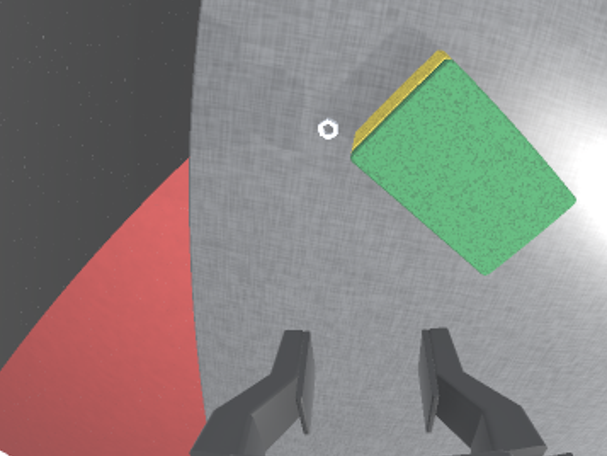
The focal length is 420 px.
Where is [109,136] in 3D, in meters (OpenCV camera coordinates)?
(-0.372, -0.162, 0.738)

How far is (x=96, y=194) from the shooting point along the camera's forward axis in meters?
0.74

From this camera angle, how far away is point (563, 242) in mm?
239

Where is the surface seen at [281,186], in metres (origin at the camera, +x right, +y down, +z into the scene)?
(-0.013, -0.025, 0.252)

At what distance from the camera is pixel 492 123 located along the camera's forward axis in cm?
17.5

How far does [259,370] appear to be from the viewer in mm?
347

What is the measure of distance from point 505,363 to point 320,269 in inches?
6.77

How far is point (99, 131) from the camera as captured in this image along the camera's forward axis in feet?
2.29

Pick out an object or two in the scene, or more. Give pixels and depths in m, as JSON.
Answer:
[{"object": "sponge", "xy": [459, 165], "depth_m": 0.188}, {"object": "nut", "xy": [329, 135], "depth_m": 0.225}]

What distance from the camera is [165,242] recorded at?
144.7 centimetres

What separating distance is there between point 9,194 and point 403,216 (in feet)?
1.76

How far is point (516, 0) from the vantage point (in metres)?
0.17

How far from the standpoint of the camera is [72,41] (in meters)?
0.54
